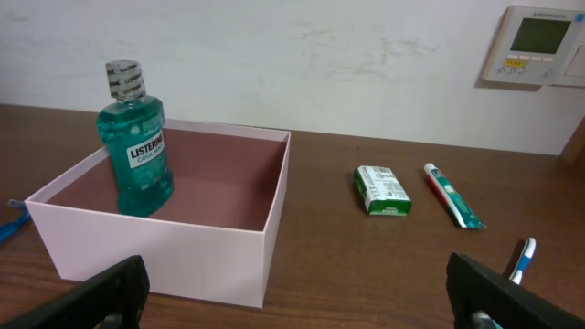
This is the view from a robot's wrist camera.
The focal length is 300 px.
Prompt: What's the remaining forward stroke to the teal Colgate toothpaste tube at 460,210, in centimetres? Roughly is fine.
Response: 27 cm

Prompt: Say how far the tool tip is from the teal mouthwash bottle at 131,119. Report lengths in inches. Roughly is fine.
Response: 10 in

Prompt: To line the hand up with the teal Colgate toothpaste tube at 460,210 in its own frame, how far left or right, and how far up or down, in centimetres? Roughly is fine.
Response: Right: 23 cm / down: 15 cm

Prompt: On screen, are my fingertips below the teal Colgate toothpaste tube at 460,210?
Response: Yes

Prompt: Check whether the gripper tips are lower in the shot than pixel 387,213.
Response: Yes

